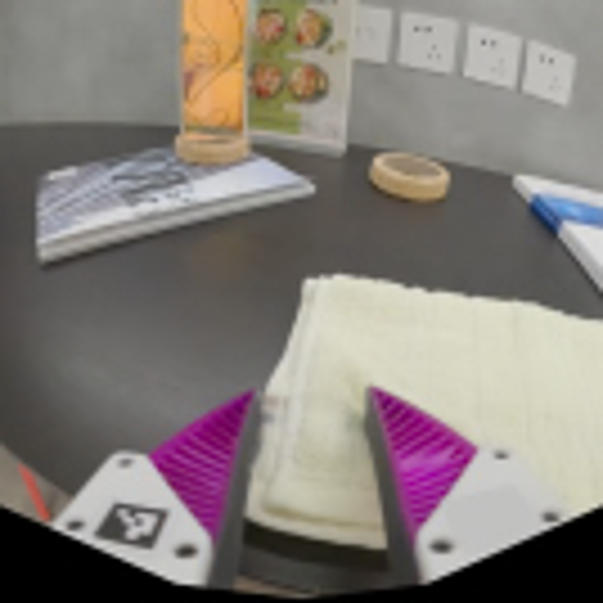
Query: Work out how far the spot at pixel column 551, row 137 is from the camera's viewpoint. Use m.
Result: 0.496
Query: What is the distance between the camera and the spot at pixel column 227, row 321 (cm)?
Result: 26.3
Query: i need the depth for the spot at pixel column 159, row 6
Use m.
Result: 0.519
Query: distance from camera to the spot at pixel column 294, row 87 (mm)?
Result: 520
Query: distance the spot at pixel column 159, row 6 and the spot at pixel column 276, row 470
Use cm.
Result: 73.0
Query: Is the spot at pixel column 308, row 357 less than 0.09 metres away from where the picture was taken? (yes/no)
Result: no
